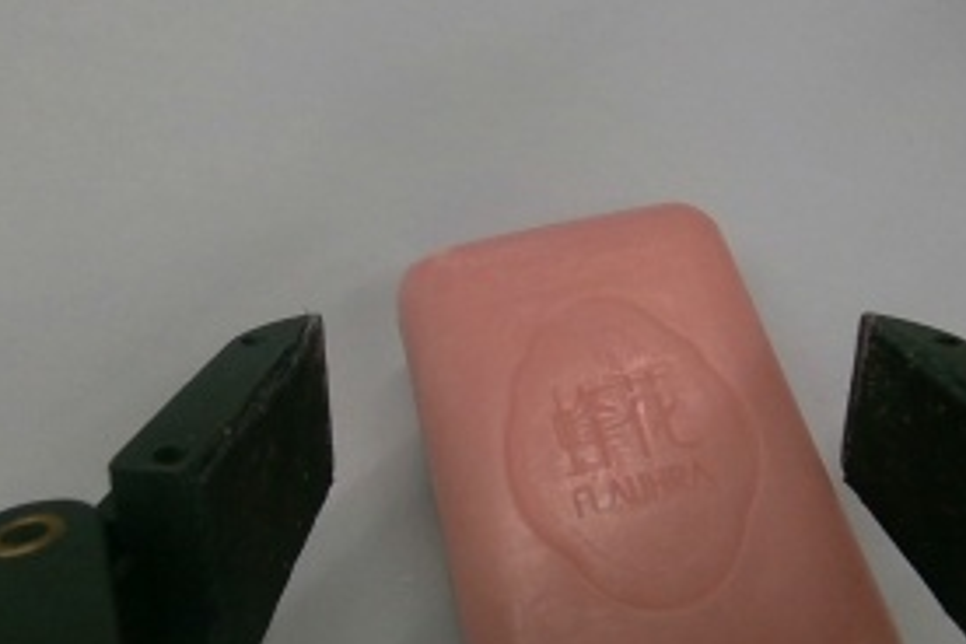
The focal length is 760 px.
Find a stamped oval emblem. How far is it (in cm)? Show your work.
Position in the image: (635, 439)
Edge pixels: (529, 352), (734, 557)
Span in pixels = √((734 − 529)² + (557 − 352)²) = 290 px
True span ≈ 3.8 cm
Depth = focal length × true span ÷ span in pixels = 760 × 3.8 ÷ 290 = 10.0 cm
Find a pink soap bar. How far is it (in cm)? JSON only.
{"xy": [670, 603], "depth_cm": 9.2}
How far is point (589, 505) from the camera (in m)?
0.10
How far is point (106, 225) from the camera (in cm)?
15.4
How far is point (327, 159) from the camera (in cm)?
16.1
